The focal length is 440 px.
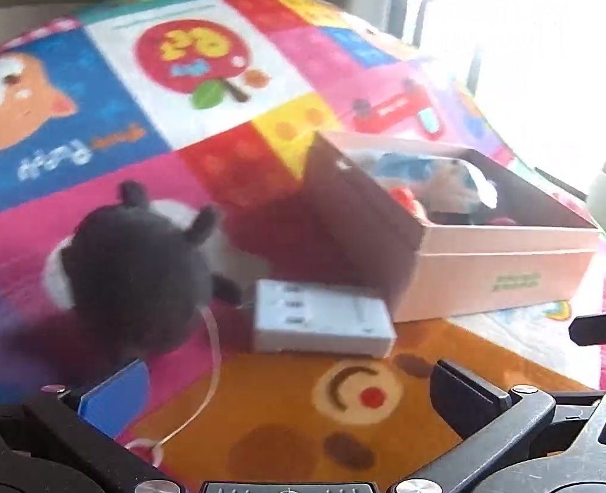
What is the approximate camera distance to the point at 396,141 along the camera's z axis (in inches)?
17.33

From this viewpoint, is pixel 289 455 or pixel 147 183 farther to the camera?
pixel 147 183

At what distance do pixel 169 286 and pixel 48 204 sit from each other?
0.17m

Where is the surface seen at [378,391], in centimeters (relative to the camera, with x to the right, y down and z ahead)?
(4.0, 7.6, 22.3)

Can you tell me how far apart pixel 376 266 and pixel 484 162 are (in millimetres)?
240

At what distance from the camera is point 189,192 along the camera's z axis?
14.56 inches

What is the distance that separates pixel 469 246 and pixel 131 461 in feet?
0.79

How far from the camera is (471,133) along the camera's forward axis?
0.62m

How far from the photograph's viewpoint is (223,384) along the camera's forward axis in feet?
0.70

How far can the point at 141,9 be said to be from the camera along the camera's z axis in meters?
0.46

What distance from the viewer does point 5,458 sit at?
0.06 metres

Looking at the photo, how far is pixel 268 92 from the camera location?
0.47 m

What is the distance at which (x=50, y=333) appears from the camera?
0.729 ft

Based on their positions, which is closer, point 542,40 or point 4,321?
point 4,321

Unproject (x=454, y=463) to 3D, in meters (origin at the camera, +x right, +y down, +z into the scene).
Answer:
(0.027, 0.038, 0.069)

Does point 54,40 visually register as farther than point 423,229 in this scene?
Yes

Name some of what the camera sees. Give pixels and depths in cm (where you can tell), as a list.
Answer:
- black plush toy (141, 272): 19.4 cm
- pink open box (481, 267): 27.6 cm
- white power adapter (320, 326): 23.7 cm
- bright window (551, 11)
- colourful play mat (316, 397): 21.4 cm

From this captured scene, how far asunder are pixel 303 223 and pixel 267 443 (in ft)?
0.74
